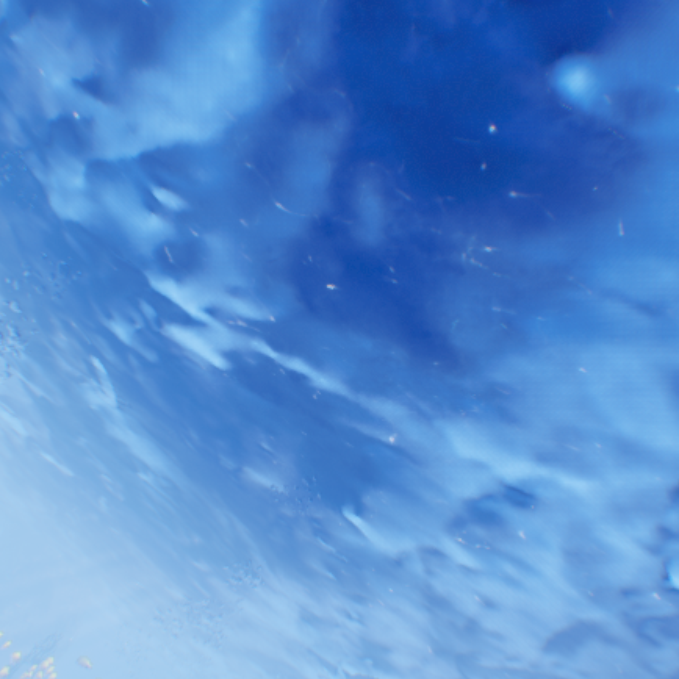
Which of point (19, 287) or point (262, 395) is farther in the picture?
point (19, 287)

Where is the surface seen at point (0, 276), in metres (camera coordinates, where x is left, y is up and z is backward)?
(11.19, 2.01, -16.46)

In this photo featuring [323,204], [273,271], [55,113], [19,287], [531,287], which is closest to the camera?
[531,287]

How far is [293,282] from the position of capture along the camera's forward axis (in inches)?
390

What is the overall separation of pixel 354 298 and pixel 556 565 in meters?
7.24

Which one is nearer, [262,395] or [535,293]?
[535,293]

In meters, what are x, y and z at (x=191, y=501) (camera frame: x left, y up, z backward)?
(5.94, -6.55, -19.22)

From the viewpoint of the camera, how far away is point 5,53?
1054 cm

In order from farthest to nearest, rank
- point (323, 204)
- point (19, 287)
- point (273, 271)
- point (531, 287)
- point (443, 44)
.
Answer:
point (19, 287), point (273, 271), point (323, 204), point (531, 287), point (443, 44)

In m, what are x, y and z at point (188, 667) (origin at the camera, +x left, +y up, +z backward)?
(14.56, -31.66, -44.33)

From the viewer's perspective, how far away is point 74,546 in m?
38.0

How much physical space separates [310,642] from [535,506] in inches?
661

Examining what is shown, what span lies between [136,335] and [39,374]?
8687 mm

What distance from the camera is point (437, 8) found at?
6.39 m

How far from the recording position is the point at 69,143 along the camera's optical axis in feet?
36.2

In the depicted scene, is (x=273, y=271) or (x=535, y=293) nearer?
(x=535, y=293)

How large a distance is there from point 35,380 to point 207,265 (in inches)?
559

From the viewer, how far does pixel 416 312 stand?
881 cm

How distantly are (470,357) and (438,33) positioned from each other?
467 centimetres

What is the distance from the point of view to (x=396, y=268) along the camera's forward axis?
8.55m

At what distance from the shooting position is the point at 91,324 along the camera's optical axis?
15.1 m

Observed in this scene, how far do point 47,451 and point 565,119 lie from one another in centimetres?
2805

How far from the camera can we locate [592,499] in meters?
9.05
